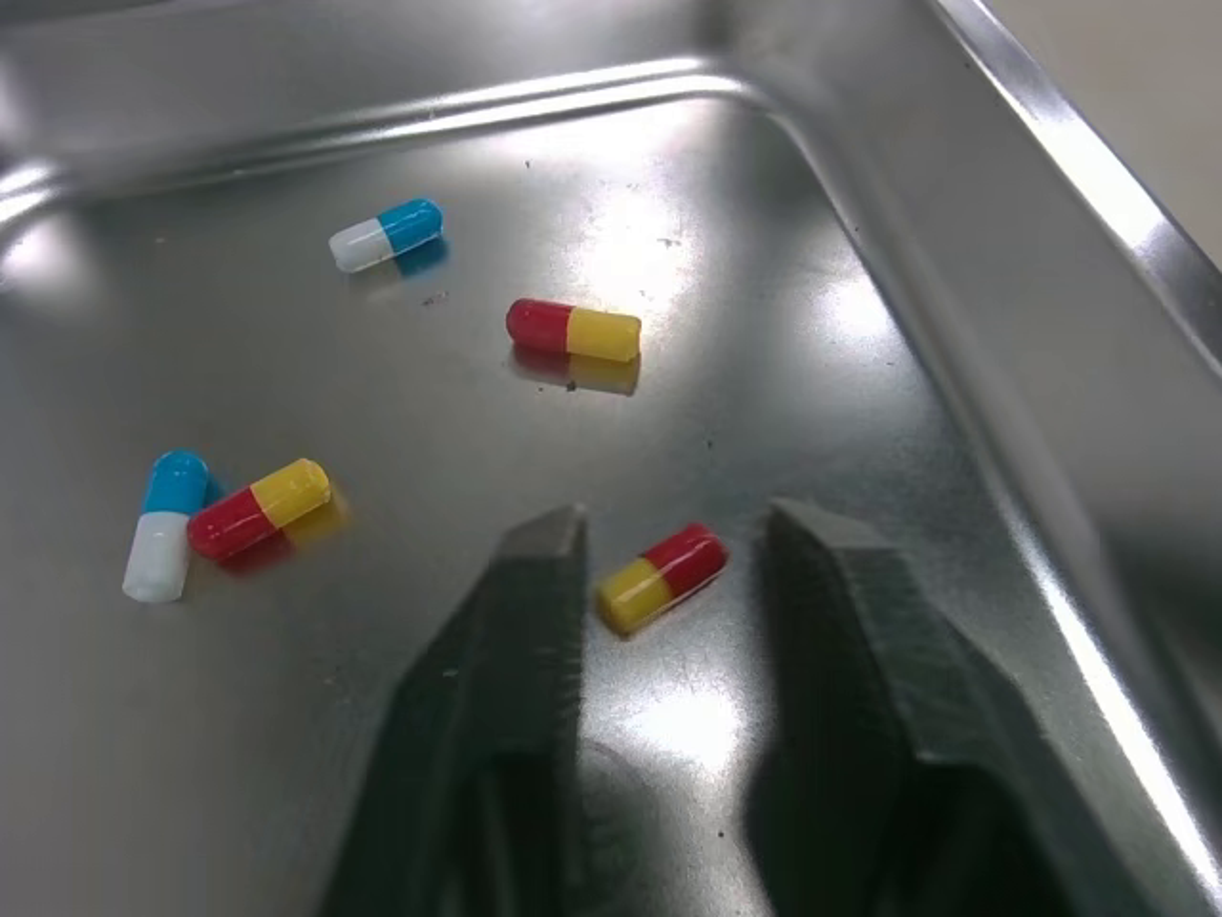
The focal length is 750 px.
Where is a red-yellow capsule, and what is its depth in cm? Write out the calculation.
Position in the image: (663, 579)
Edges: (602, 616), (718, 539)
Size in pixels = sqrt((718 - 602)^2 + (616 - 539)^2) = 139 px
Real size: about 1.8 cm
Distance = focal length * real size / size in pixels = 750 * 1.8 / 139 = 9.7 cm
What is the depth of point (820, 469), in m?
0.11
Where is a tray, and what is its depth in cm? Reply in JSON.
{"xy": [1070, 480], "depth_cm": 9.7}
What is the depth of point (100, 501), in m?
0.11
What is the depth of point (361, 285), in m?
0.13
